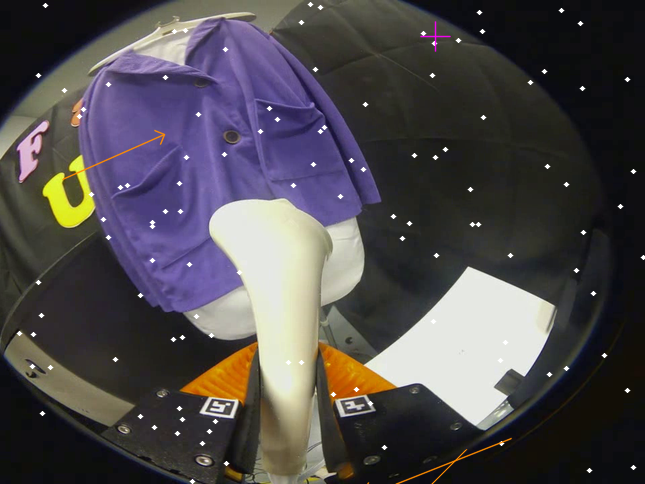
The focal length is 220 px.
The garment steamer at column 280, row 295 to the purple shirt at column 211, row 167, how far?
0.233m

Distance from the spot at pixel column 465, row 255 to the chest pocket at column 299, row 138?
0.610m

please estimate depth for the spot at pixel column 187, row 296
0.265m

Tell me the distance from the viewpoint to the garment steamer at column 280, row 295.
0.117m

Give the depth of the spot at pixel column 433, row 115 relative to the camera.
0.444m

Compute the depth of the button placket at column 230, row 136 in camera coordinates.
0.249m

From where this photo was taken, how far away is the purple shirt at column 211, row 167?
0.250m

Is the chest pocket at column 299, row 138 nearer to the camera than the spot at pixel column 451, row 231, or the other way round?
The chest pocket at column 299, row 138

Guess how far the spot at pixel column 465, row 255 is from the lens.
0.587m

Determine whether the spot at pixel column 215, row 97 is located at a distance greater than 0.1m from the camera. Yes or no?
Yes

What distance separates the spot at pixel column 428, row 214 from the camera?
0.644m

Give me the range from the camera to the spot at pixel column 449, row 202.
0.562m

